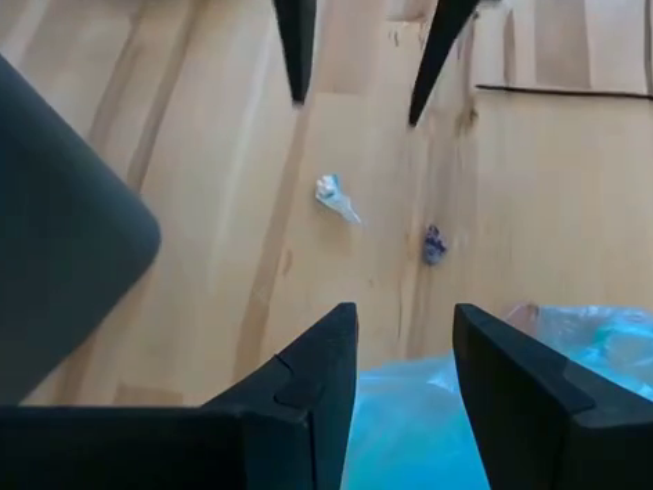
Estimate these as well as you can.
Operator: In terms of depth, which comes first from the camera: the blue bag at [609, 357] or the surface at [544, 223]?
A: the surface at [544, 223]
B: the blue bag at [609, 357]
Robot: B
Operator: Guess how far the surface at [192, 305] is from the lens.
A: 30.2 centimeters
B: 18.7 centimeters
C: 11.5 centimeters
Robot: A
Operator: i need the depth for the surface at [465, 147]
A: 21.4 centimeters
B: 14.2 centimeters
C: 32.3 centimeters
Robot: C
Operator: I want the one farther from the camera, the surface at [71, 223] or the surface at [7, 116].
A: the surface at [7, 116]
B: the surface at [71, 223]
Robot: B
Operator: Looking at this photo, would you say the surface at [483, 367] is nearer to the camera than the surface at [415, 56]?
A: No
B: Yes
Robot: B
Operator: If I drew a straight line from the surface at [483, 367] to the blue bag at [609, 357], how long would it be?
A: 21.9 centimeters
B: 10.1 centimeters
Robot: A
